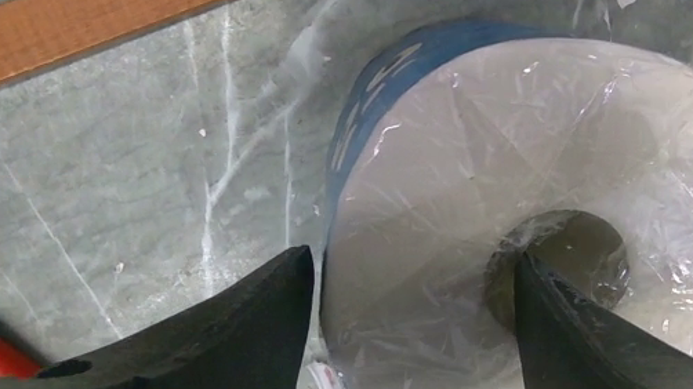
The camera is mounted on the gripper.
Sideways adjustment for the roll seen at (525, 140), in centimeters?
2.5 to the right

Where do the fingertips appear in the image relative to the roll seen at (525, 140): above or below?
below

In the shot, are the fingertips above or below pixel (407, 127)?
below

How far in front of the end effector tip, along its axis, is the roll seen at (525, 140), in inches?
0.3

